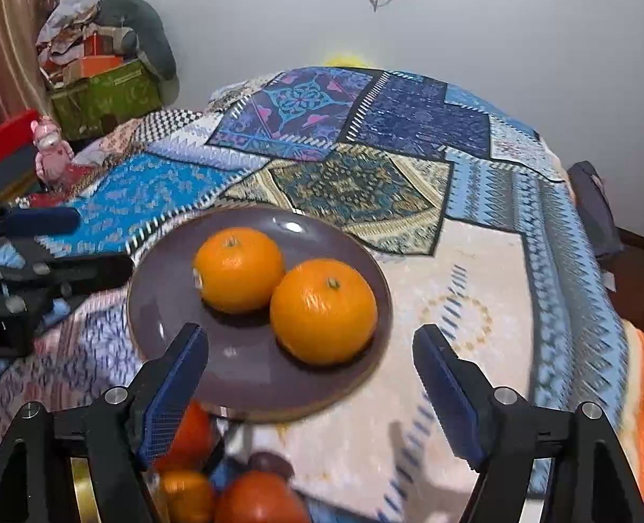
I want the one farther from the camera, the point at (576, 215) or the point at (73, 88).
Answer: point at (73, 88)
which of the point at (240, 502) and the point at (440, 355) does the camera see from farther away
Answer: point at (240, 502)
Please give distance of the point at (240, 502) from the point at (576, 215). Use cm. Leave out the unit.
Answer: 43.2
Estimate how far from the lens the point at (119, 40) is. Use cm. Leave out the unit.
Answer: 105.1
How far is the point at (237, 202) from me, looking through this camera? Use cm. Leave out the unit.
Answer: 34.1
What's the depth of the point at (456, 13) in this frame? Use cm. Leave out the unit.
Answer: 90.4
